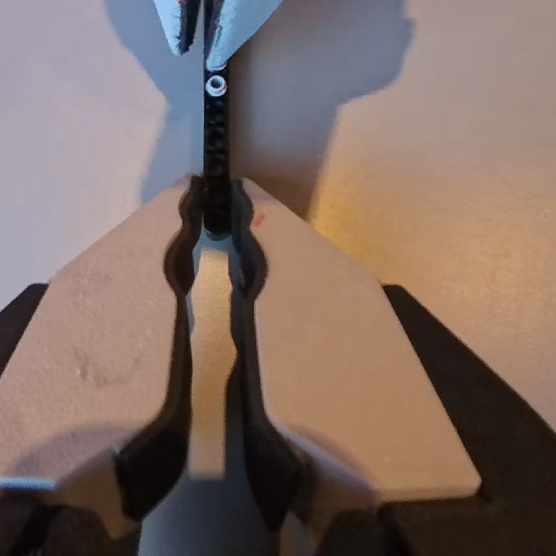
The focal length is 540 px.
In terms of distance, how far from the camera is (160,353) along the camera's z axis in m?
0.081

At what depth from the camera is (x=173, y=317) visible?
8.9cm

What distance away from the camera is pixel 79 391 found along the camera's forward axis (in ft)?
0.244

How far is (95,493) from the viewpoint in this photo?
0.066m

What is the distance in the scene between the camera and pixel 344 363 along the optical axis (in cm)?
8.3

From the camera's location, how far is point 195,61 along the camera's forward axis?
0.158m
